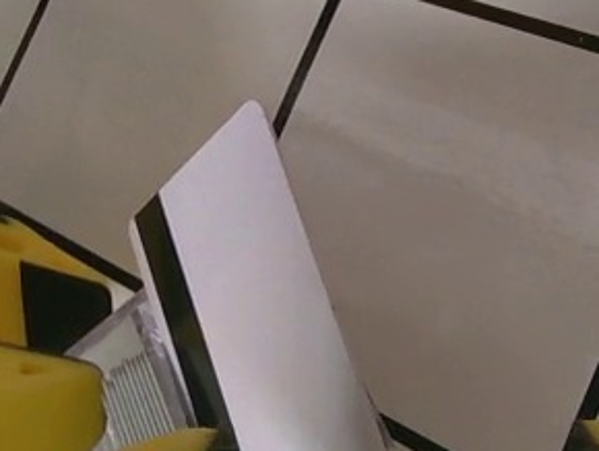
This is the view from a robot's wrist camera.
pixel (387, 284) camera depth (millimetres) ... 197
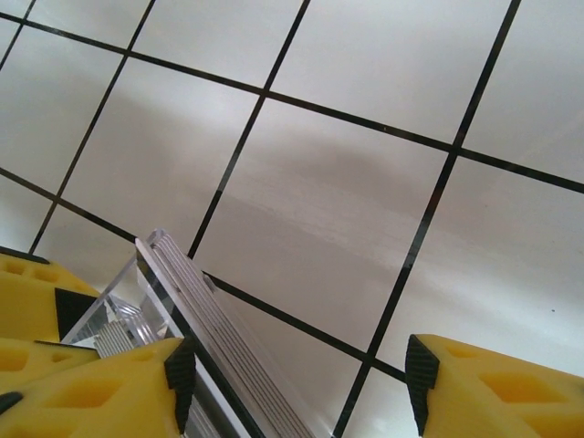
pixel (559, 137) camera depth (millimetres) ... 151
